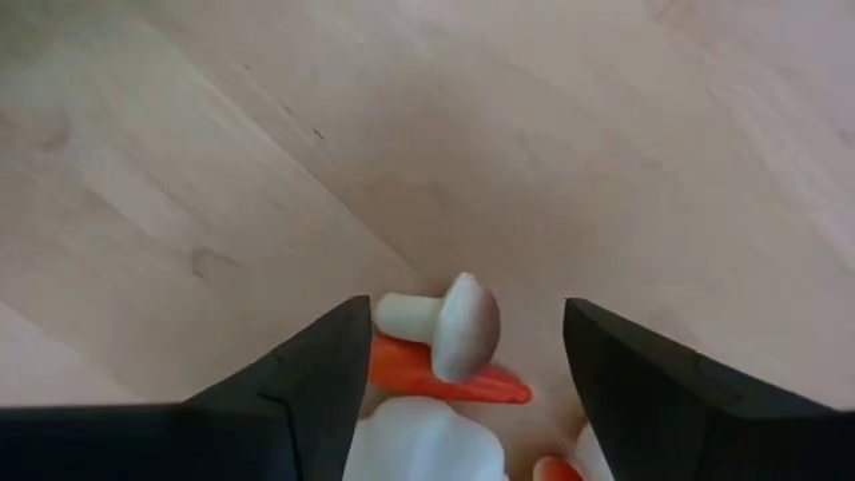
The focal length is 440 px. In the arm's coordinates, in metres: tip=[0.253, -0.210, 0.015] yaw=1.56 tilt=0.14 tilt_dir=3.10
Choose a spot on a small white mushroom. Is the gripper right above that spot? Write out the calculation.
Small white mushroom: pixel (448, 325)
Where the gripper would land: (469, 306)
Gap right in the image ≈ -0.006 m
Gap up in the image ≈ -0.005 m
Image right, in the arm's axes = (cos(yaw), sin(yaw)) = (cos(1.56), sin(1.56)) = (0.011, 1.000)
Image up, in the arm's axes = (-sin(yaw), cos(yaw)) = (-1.000, 0.011)
Move = gap right × image right + gap up × image up = -0.006 × (0.011, 1.000) + (-0.005) × (-1.000, 0.011) = (0.005, -0.006) m
Goal = tip + move = (0.253, -0.210) + (0.005, -0.006) = (0.258, -0.216) m
Distance to move = √(0.005² + (-0.006)²) = 0.008 m
Lined up (within 0.02 m)? 0.008 < 0.02, so yes
